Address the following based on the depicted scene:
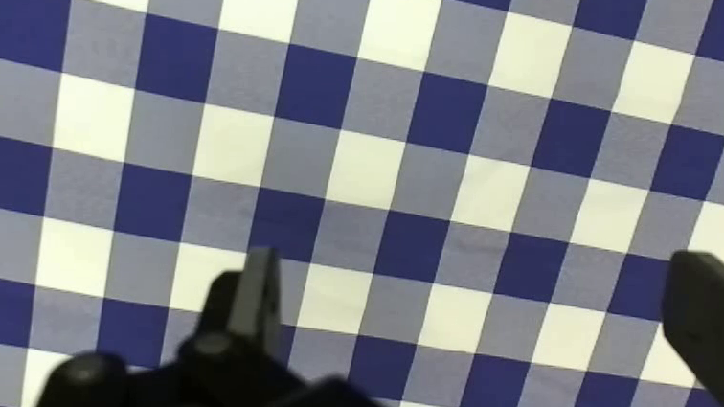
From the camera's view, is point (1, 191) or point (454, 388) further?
point (454, 388)

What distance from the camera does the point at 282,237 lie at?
448mm

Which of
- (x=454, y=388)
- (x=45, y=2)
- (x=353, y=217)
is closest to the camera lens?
(x=45, y=2)

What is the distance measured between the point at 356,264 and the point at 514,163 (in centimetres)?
12.1

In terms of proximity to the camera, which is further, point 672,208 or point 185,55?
point 672,208

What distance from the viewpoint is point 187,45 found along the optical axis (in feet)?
1.340

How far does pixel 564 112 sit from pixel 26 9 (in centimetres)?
32.8

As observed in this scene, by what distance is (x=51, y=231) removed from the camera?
16.89 inches

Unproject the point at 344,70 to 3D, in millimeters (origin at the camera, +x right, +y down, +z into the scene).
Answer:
(-11, -81, 423)

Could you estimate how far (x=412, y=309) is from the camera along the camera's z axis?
18.61 inches

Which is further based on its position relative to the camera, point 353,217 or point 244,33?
point 353,217

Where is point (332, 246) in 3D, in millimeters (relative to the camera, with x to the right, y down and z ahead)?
(-19, 28, 454)

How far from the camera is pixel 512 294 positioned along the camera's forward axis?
479 mm

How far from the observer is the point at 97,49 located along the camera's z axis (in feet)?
1.321

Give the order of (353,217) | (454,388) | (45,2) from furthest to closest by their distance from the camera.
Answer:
(454,388) > (353,217) > (45,2)

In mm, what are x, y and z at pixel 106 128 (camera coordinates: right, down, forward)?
(-153, -45, 416)

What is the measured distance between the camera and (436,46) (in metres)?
0.426

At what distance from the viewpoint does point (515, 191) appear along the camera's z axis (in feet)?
1.505

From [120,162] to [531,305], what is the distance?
0.936ft

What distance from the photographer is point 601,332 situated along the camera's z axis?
19.47 inches

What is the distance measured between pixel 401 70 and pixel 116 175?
0.186 m

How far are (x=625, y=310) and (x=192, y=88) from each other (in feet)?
1.069
